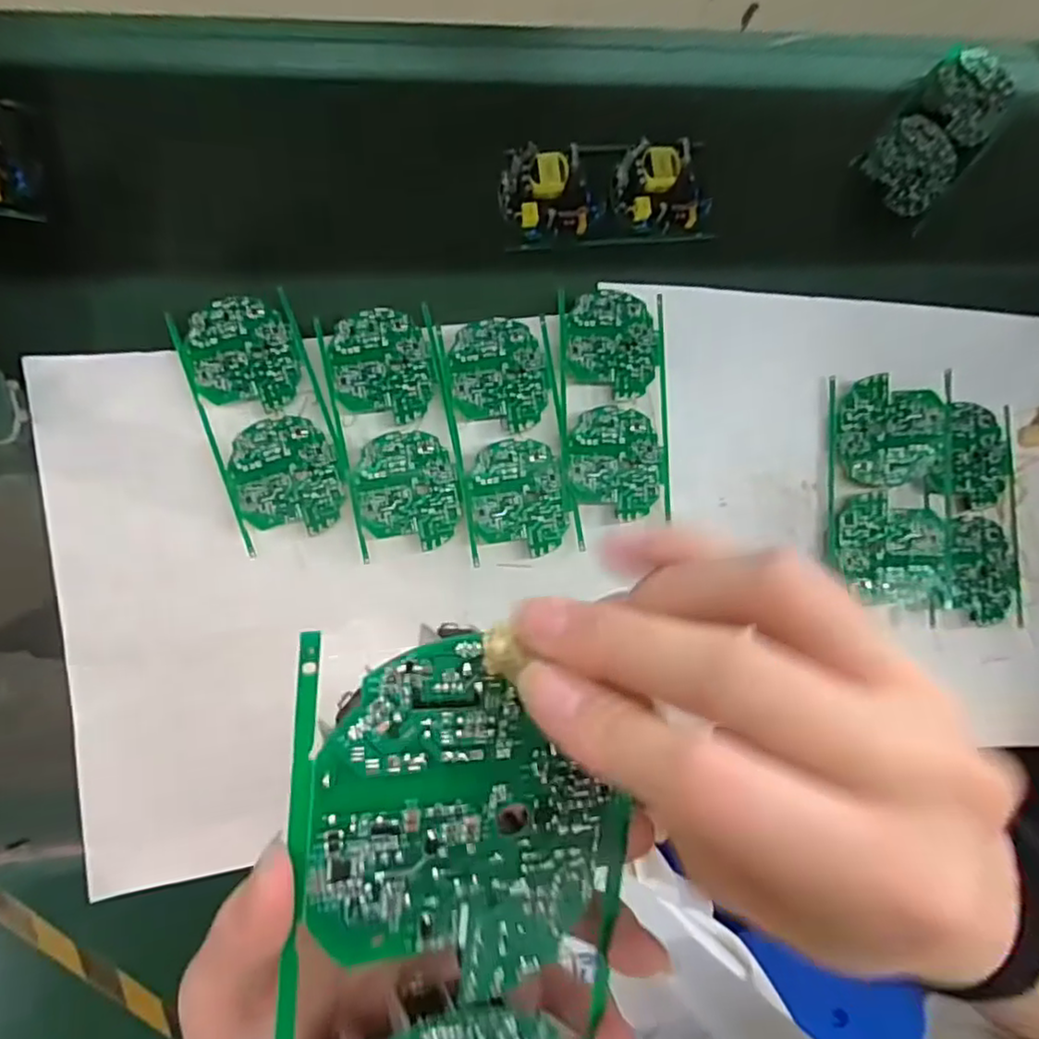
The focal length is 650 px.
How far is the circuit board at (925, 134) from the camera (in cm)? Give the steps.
Edge pixels: (1001, 63), (881, 201)
Physical size ~ 18.1 cm
Apparent size = sqrt((1001 - 881)**2 + (201 - 63)**2) = 183 px
Depth = focal length * physical size / apparent size = 650 * 18.1 / 183 = 64.3 cm
